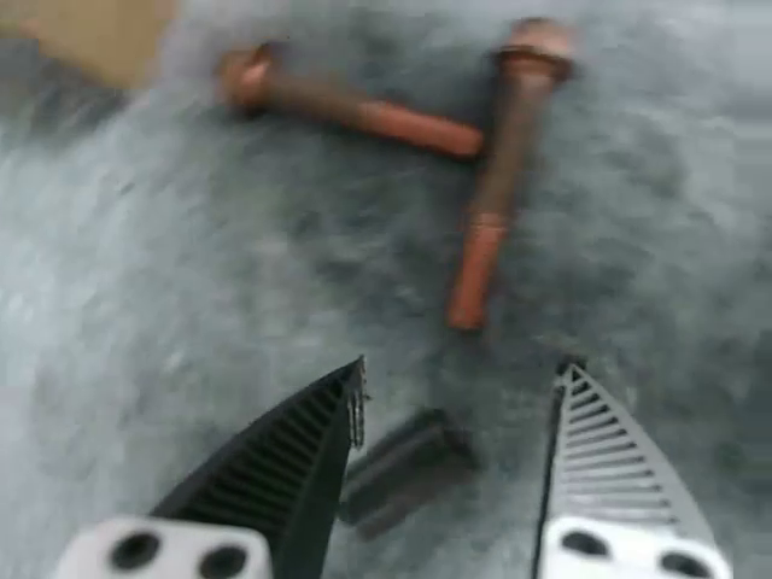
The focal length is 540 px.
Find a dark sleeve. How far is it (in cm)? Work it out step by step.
Location: (405, 472)
Edge pixels: (381, 440), (422, 505)
Span in pixels = √((422 - 381)² + (505 - 440)²) = 77 px
Actual span ≈ 1.9 cm
Depth = focal length · actual span / span in pixels = 540 · 1.9 / 77 = 13.3 cm
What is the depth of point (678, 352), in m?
0.13
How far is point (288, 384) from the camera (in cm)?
15.9
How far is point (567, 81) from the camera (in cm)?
13.5
